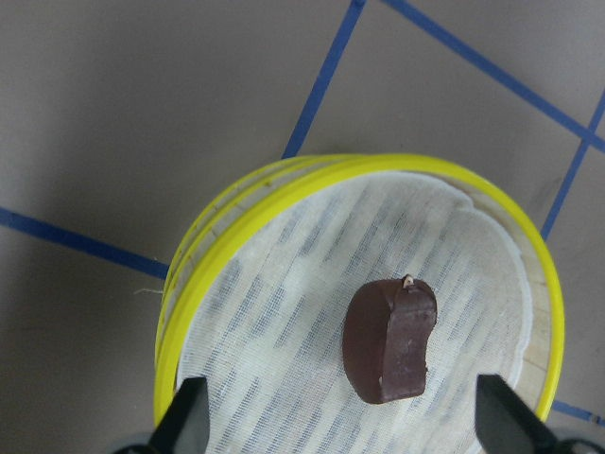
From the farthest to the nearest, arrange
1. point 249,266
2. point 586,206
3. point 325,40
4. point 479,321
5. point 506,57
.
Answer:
point 586,206
point 506,57
point 325,40
point 479,321
point 249,266

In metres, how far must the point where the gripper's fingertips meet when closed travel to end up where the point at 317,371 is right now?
0.093

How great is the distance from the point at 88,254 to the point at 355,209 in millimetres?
175

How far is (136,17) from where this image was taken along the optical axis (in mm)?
268

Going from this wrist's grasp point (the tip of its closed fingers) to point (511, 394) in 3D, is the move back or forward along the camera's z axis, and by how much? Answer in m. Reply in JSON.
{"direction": "back", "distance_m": 0.032}

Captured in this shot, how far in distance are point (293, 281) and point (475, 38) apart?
0.248 metres

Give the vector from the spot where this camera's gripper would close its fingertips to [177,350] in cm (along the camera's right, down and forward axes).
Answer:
(-6.7, -0.6, 2.6)

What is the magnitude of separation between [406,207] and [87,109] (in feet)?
0.659

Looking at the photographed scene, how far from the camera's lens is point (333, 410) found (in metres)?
0.257

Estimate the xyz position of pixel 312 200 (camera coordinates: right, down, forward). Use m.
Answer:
(0.003, -0.013, 0.220)

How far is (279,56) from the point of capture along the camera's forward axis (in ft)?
0.976

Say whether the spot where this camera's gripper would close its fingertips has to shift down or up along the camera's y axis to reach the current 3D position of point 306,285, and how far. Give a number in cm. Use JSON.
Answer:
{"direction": "up", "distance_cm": 2.6}

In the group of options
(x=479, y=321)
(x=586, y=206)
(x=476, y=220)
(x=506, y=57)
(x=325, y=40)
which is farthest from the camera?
(x=586, y=206)

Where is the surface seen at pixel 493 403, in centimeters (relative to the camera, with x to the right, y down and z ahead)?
(5.6, 5.3, 13.2)

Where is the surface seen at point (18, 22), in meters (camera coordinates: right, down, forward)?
(-0.166, -0.117, 0.250)

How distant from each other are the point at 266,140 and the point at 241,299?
12.6cm

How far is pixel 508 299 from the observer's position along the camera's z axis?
26.6cm

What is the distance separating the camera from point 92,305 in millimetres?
285

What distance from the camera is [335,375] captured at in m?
0.254

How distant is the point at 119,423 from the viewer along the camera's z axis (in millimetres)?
302

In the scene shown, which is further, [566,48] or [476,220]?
[566,48]

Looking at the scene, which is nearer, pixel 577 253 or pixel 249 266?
pixel 249 266

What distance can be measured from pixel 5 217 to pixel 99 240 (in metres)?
0.054

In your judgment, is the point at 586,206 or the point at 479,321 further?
the point at 586,206

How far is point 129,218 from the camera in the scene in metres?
0.284

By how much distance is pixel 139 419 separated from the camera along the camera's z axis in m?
0.305

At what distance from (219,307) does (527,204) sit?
0.956 feet
